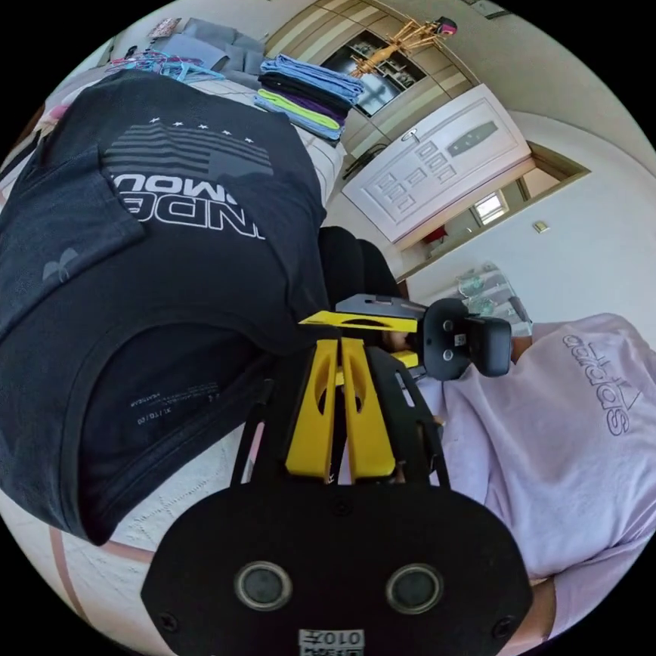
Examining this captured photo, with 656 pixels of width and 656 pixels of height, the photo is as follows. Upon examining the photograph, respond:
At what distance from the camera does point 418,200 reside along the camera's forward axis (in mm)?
2635

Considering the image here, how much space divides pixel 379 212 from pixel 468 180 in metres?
1.431

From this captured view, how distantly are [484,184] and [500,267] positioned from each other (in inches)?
70.72

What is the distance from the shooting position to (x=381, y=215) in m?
2.968

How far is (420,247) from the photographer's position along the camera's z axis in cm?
362.8

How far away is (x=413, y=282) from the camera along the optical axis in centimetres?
228.3

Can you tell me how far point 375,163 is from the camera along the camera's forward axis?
94.84 inches

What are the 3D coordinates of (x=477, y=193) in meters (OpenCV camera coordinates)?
(2.131, -1.987, 2.268)

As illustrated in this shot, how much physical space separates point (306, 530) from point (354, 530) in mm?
12

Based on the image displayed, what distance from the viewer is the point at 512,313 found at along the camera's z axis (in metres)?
1.232

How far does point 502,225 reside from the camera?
1.503 metres

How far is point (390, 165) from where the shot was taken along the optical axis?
2373mm

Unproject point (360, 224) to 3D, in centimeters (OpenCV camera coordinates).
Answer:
(45.0, -143.7, 275.3)

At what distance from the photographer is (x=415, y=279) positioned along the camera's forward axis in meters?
2.271

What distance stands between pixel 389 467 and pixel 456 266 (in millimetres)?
2299

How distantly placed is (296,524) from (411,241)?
368.3 cm

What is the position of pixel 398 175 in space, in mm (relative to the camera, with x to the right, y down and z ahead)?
(969, -2146, 2455)

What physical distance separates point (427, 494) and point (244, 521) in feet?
0.167
